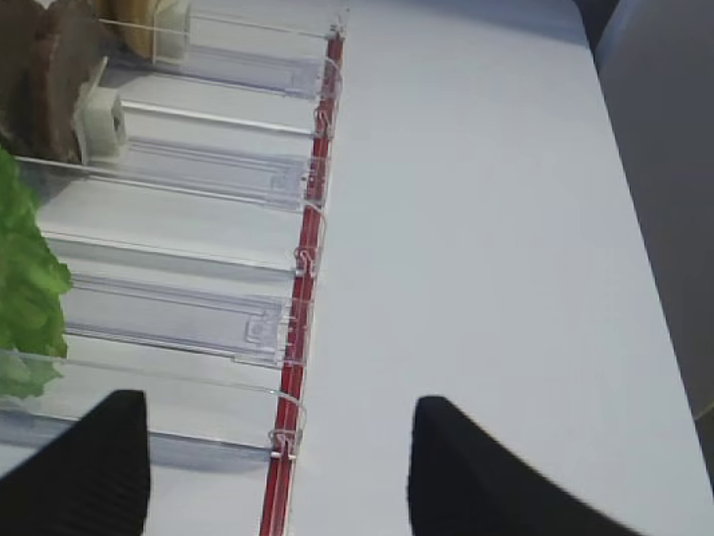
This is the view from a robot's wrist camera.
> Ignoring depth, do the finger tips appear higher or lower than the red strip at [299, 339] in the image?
lower
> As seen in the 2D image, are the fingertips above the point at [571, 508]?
yes
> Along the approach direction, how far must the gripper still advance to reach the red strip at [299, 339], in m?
0.193
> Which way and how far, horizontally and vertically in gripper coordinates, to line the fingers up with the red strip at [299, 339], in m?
right 0.007; down 0.075
